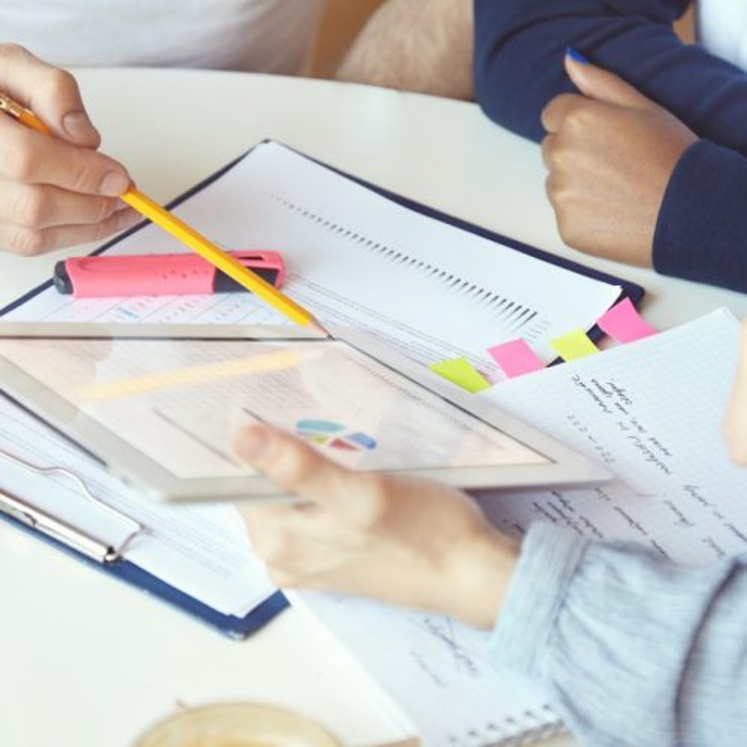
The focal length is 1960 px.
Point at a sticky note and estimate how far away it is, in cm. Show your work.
Position in the image: (460, 374)
Endpoints: (432, 363), (489, 386)
Size in the image = √((489 − 432)² + (386 − 363)²) = 61 px
Physical size ≈ 3.0 cm
Depth = focal length × physical size ÷ size in the image = 1960 × 3.0 ÷ 61 = 96.4 cm
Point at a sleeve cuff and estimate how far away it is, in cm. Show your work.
Position in the image: (535, 598)
Endpoints: (511, 670), (559, 528)
Size in the image = √((559 − 511)² + (670 − 528)²) = 150 px
Physical size ≈ 6.3 cm
Depth = focal length × physical size ÷ size in the image = 1960 × 6.3 ÷ 150 = 82.3 cm
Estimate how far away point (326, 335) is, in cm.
95.6
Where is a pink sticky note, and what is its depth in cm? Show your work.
Position in the image: (625, 323)
Endpoints: (602, 315), (656, 332)
Size in the image = √((656 − 602)² + (332 − 315)²) = 57 px
Physical size ≈ 2.9 cm
Depth = focal length × physical size ÷ size in the image = 1960 × 2.9 ÷ 57 = 99.7 cm
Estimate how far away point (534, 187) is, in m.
1.155
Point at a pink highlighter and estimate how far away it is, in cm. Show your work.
Position in the image: (159, 274)
Endpoints: (54, 280), (284, 271)
Size in the image = √((284 − 54)² + (280 − 271)²) = 230 px
Physical size ≈ 11.9 cm
Depth = focal length × physical size ÷ size in the image = 1960 × 11.9 ÷ 230 = 101.4 cm
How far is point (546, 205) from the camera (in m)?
1.137
